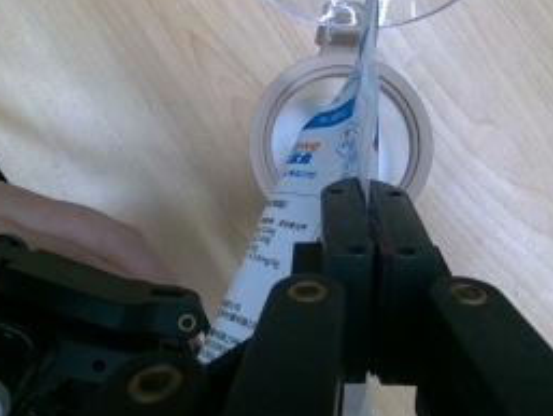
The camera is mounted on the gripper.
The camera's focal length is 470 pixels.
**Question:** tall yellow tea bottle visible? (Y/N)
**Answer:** N

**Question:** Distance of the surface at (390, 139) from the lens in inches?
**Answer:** The scene depth at the surface at (390, 139) is 7.9in.

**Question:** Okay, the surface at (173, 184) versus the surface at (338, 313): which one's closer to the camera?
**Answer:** Weighing the surface at (173, 184) against the surface at (338, 313) for camera distance, the nearer is the surface at (338, 313).

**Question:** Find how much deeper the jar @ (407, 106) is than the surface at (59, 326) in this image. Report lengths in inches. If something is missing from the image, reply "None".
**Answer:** Along the optical axis, the jar @ (407, 106) is offset behind the surface at (59, 326) by 2.1in.

